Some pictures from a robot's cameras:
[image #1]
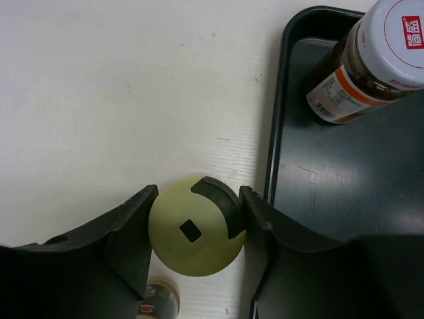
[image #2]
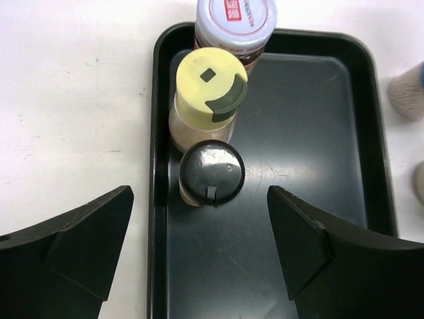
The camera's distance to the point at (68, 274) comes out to 8.4 centimeters.
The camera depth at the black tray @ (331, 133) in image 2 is 28.8 centimeters.
